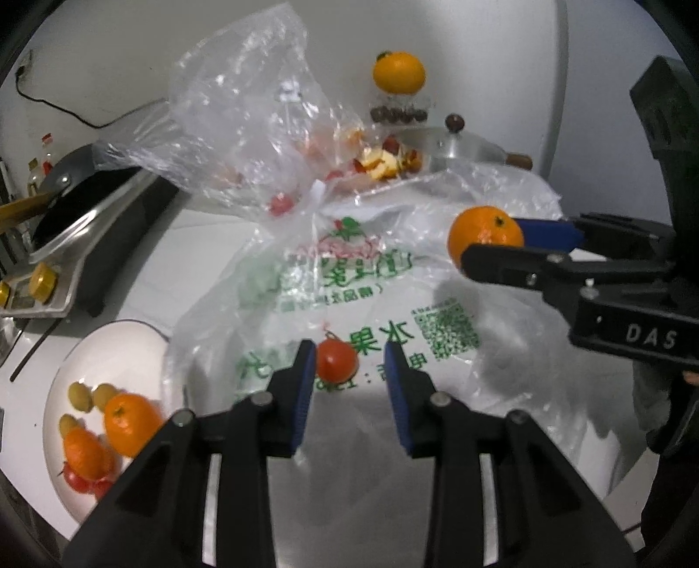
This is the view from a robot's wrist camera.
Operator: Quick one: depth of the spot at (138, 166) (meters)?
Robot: 0.269 meters
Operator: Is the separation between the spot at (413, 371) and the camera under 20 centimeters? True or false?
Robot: true
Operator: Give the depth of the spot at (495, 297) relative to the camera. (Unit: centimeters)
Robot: 20.1 centimeters
